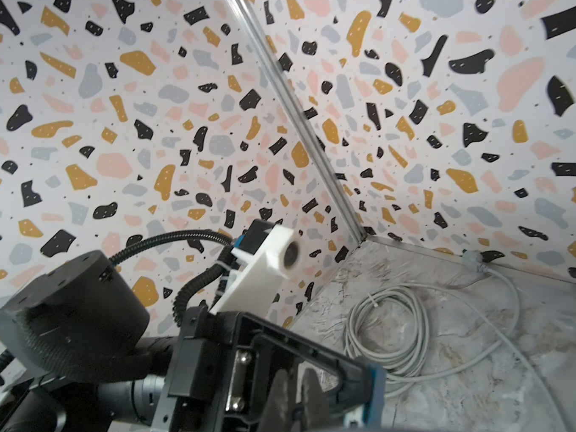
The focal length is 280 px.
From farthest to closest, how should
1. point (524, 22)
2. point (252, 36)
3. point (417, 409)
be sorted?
point (252, 36)
point (417, 409)
point (524, 22)

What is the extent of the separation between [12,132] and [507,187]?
2.856 feet

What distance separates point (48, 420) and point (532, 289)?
0.659 meters

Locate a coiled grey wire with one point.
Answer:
(387, 335)

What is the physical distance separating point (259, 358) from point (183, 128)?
0.604 metres

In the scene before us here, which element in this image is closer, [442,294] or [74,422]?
[74,422]

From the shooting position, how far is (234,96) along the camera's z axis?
69.5 cm

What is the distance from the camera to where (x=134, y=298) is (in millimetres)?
191

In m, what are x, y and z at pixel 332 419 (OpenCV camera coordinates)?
(0.022, 0.092, 0.136)

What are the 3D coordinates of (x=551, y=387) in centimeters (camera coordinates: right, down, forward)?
(36.4, 22.0, 37.7)

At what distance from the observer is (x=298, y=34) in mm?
604

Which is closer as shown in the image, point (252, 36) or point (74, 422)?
point (74, 422)

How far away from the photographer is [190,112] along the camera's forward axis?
0.660 m

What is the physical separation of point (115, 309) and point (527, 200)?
22.74 inches

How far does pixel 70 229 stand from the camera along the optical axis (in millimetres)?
580

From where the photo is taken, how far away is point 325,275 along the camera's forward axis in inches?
34.64

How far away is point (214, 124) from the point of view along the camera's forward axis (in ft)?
2.246

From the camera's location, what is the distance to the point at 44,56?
540 mm
